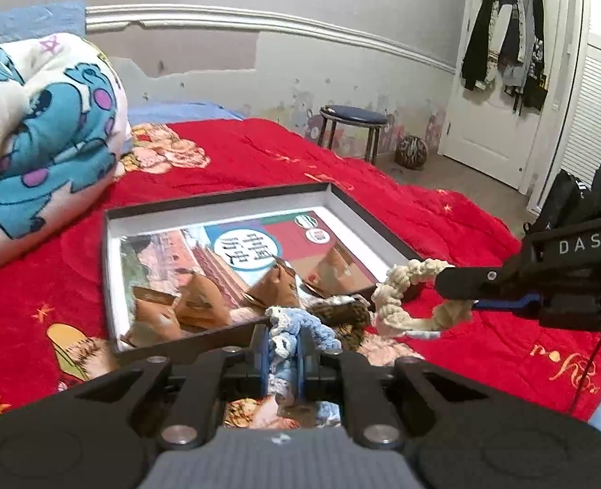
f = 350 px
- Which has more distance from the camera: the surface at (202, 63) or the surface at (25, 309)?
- The surface at (202, 63).
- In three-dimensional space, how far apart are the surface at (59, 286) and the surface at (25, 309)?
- 4.8cm.
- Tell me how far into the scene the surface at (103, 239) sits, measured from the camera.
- 32.0cm.
